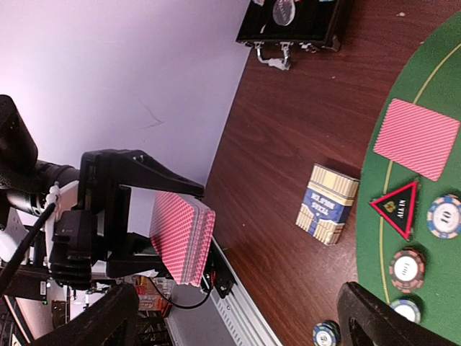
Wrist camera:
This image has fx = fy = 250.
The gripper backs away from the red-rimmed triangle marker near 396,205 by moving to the left.
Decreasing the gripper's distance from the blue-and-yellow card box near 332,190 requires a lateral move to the right.
